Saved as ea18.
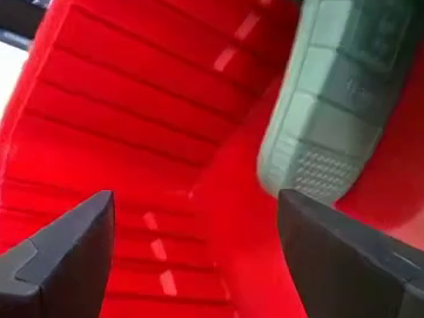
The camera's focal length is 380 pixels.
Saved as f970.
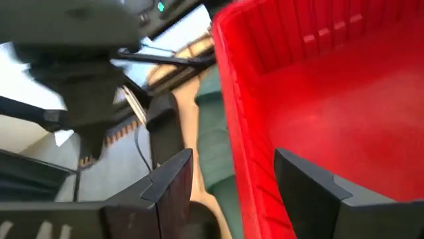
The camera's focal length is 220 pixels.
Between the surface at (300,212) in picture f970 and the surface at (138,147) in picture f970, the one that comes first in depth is the surface at (300,212) in picture f970.
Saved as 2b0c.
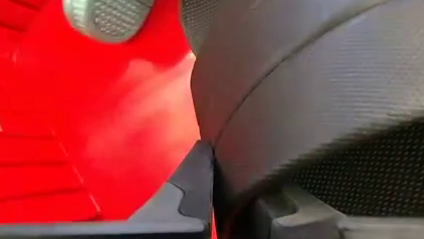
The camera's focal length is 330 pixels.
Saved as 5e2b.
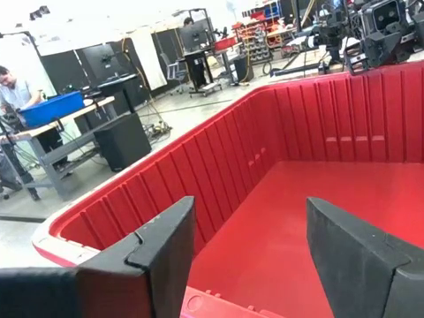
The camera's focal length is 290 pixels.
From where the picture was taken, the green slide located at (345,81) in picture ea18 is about 221 mm away.
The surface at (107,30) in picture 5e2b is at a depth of 4906 mm.
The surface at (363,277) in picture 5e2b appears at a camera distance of 67 mm.
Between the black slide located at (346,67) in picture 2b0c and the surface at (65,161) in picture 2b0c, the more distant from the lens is the surface at (65,161) in picture 2b0c.
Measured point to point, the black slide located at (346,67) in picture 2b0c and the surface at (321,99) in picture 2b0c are 8 mm apart.
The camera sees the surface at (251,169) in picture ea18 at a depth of 346 mm.
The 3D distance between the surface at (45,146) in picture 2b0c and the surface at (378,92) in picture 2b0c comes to 301 mm.
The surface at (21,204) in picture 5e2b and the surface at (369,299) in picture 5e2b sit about 4458 mm from each other.
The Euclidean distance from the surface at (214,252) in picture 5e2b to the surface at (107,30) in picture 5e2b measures 5293 mm.
